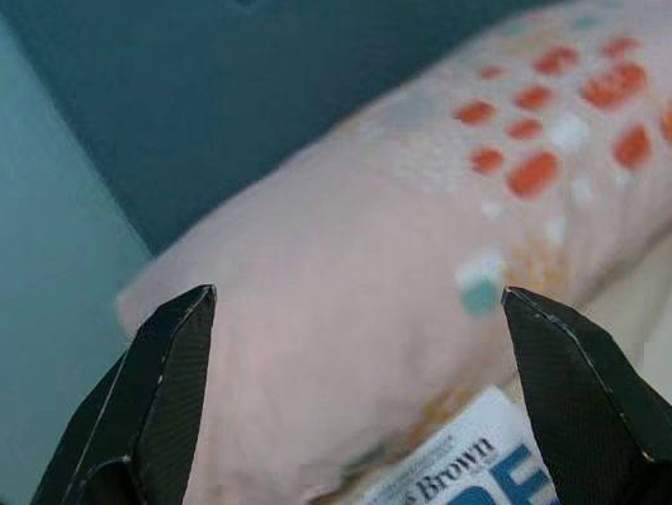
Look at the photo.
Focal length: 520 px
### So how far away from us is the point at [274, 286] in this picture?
34.0 cm.

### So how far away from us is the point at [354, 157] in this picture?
43.6 cm.

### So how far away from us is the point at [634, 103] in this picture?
36.1 cm.

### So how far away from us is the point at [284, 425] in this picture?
30.1 cm.

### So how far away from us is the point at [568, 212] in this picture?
34.6 cm.

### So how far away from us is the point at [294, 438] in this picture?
30.2 cm.

